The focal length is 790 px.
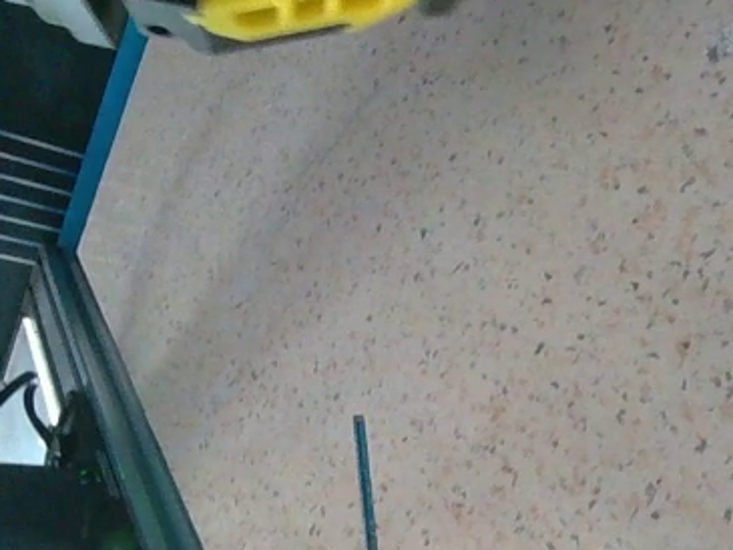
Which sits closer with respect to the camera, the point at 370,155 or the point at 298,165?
the point at 370,155

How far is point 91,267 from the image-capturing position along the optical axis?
1.956 ft

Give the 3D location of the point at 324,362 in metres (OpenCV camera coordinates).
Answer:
(-0.017, 0.036, 0.323)

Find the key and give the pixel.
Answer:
(368,508)

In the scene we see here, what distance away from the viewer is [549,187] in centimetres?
24.4

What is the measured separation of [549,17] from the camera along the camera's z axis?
26.0 cm

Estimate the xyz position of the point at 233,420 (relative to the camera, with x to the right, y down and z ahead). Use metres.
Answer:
(-0.063, 0.070, 0.373)

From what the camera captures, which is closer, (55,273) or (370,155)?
(370,155)

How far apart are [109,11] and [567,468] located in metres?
0.16

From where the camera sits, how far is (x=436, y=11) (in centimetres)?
16.2

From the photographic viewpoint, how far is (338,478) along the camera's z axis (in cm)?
29.9

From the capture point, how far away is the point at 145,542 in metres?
0.42

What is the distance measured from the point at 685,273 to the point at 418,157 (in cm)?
12.5

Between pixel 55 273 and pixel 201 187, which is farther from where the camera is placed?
pixel 55 273

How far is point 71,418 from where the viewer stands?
538mm

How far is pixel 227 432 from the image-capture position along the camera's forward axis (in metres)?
0.38

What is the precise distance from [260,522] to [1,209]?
478mm

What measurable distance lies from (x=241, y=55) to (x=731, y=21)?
29.7 cm
